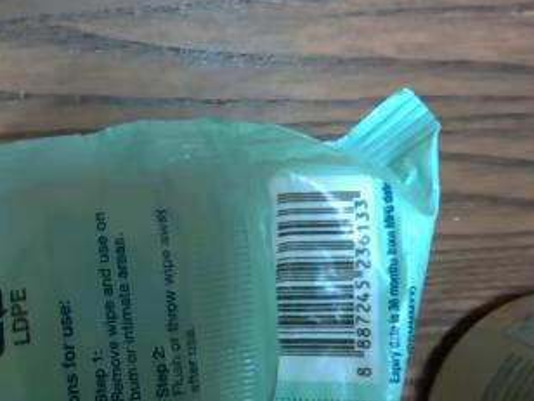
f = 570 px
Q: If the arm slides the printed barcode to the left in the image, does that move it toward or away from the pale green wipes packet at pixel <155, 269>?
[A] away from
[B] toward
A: B
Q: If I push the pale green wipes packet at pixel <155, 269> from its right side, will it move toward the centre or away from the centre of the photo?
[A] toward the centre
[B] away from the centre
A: B
